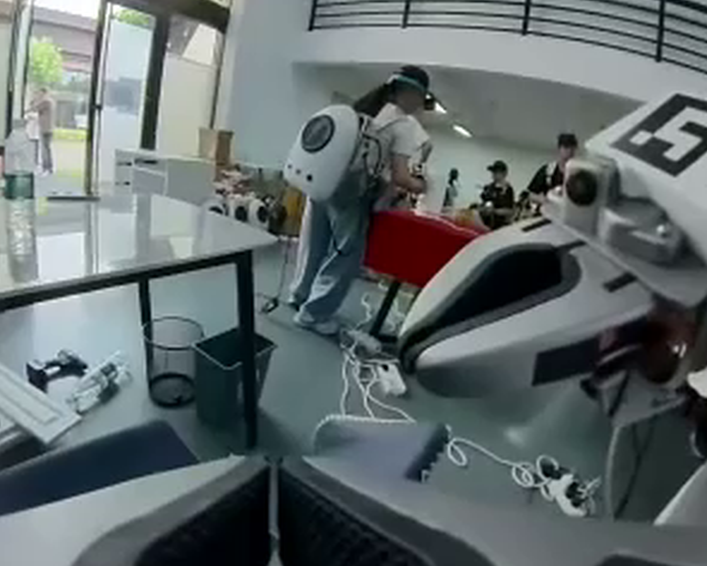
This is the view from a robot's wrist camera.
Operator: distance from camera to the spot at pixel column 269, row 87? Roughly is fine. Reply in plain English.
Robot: The depth is 4.7 m.
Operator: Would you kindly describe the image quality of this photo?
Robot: The photo is somewhat soft and blurry, with bright daylight coming in through the glass doors.
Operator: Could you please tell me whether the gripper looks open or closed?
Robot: The two dark-padded jaws at the bottom edge appear to be closed, with almost no gap between them.
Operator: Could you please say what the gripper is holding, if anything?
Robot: The gripper does not appear to be holding anything.
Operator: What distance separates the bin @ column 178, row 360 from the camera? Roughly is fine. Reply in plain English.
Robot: Depth: 1.3 m.
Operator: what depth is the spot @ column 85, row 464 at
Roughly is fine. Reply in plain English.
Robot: Its depth is about 0.5 m.
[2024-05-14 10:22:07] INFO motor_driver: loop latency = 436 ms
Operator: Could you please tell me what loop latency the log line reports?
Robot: 436 ms
